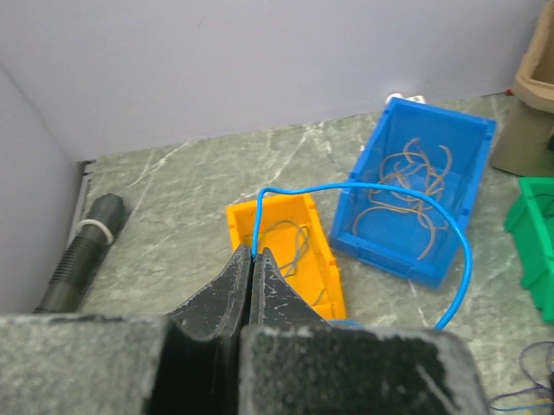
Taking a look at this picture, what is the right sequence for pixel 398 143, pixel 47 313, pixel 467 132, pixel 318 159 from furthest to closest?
1. pixel 318 159
2. pixel 398 143
3. pixel 467 132
4. pixel 47 313

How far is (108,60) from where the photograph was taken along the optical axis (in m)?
0.589

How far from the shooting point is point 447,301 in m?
0.496

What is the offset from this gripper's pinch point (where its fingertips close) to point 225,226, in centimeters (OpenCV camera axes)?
(-7.5, 1.2, 45.2)

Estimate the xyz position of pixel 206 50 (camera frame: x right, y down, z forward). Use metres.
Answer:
(-0.113, -0.251, 0.596)

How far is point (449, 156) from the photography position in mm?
590

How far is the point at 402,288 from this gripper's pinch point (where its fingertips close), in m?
0.416

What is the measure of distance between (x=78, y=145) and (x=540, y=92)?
0.749 m

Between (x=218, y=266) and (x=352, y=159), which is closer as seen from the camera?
(x=218, y=266)

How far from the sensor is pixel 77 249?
54.9 cm

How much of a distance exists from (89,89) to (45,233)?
9.89 inches

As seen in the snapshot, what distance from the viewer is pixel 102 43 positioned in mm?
567

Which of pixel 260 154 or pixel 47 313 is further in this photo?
pixel 260 154

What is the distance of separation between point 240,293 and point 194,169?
1.997 feet

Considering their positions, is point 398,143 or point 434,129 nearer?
point 434,129

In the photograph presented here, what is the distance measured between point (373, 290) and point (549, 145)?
296 mm

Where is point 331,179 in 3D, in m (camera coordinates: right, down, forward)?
(0.092, -0.048, 0.635)

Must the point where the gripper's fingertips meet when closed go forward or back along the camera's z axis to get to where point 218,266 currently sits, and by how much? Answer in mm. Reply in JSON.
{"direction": "forward", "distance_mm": 411}

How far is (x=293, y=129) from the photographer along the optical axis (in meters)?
0.715

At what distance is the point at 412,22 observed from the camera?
59.9cm

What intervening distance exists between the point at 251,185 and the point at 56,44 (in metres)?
0.369

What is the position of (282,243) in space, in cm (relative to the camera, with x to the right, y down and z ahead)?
(0.9, 5.4, 56.7)

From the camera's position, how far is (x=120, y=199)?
61.3 centimetres

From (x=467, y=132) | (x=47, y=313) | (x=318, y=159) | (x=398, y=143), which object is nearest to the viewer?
(x=47, y=313)

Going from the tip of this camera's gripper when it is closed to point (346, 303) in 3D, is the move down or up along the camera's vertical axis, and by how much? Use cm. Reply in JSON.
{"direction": "down", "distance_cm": 11.3}

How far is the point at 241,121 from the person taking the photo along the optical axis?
2.329ft

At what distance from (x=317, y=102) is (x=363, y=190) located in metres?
0.227
